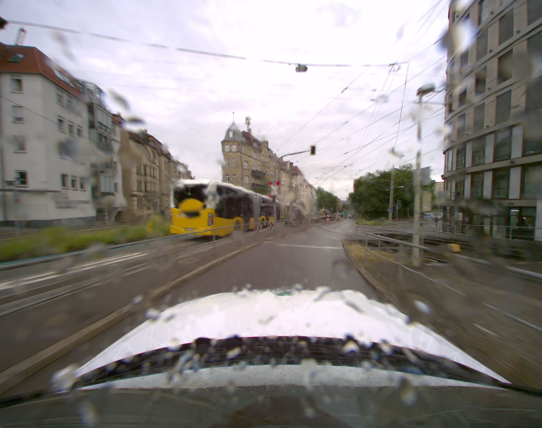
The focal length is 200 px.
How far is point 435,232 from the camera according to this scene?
1897 centimetres

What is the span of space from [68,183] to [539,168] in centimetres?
4101

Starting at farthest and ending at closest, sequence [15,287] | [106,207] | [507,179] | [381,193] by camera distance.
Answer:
[381,193], [106,207], [507,179], [15,287]

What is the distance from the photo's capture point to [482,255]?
8.37m

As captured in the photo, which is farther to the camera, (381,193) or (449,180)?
(381,193)

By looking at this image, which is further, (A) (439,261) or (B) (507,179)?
(B) (507,179)

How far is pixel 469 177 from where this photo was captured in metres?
17.9

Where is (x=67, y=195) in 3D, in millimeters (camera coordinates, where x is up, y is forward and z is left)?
(1900, 21969, 22443)

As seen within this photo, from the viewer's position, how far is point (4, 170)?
63.1 ft

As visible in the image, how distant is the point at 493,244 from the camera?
10.9m

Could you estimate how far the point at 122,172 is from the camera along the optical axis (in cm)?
3564

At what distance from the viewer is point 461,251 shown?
31.0 feet

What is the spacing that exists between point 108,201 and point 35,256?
2727cm

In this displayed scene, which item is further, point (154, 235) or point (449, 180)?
point (449, 180)

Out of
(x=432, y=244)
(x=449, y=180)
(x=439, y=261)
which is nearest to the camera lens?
(x=439, y=261)

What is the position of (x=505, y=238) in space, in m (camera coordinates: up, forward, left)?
(-1.73, 13.57, -15.43)

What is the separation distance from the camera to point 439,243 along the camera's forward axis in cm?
1123

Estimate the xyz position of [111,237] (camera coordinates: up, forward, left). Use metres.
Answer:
(-1.22, 10.15, 8.18)

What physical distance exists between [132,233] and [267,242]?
7579mm

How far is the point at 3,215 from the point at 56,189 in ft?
14.3

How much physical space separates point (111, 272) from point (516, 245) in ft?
56.3

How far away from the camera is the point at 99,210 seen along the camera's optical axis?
28349 mm

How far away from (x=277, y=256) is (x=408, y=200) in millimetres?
53996
